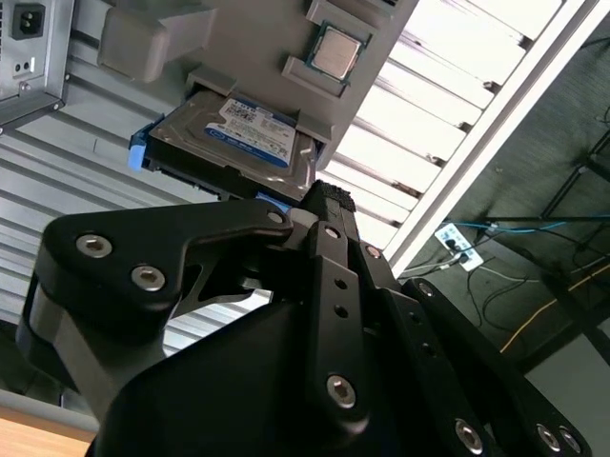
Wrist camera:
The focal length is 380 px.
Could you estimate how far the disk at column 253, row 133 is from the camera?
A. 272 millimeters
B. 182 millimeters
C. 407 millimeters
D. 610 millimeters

A

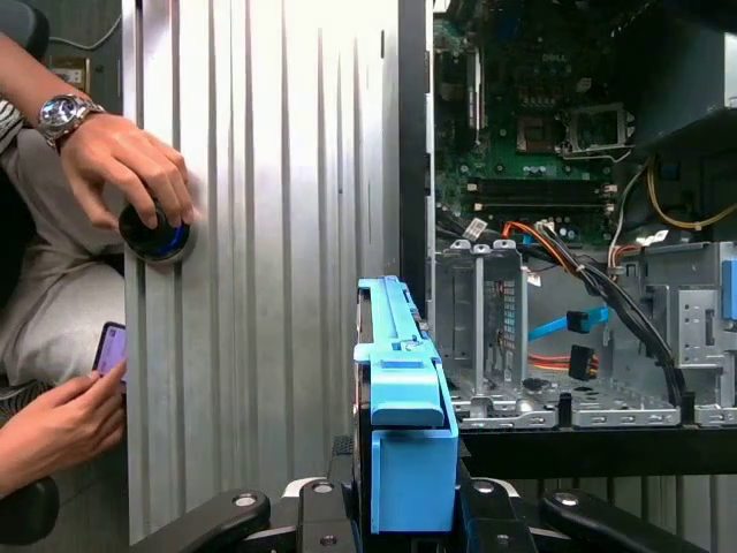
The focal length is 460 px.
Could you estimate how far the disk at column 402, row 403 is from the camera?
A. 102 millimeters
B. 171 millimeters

A

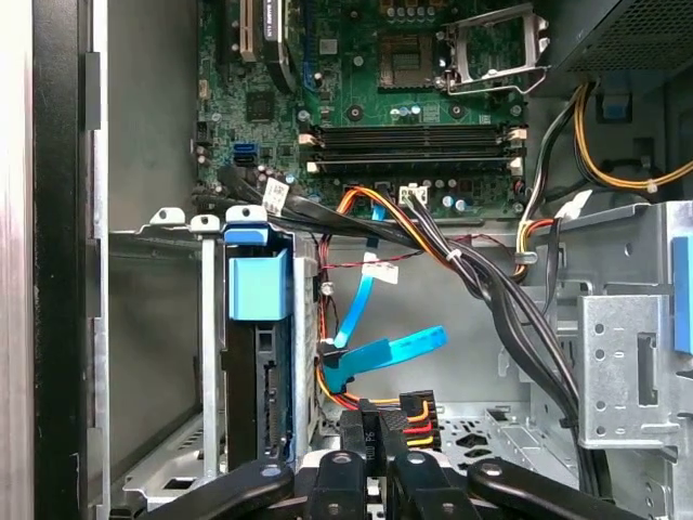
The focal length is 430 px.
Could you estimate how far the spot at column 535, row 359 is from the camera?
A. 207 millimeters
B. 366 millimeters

A

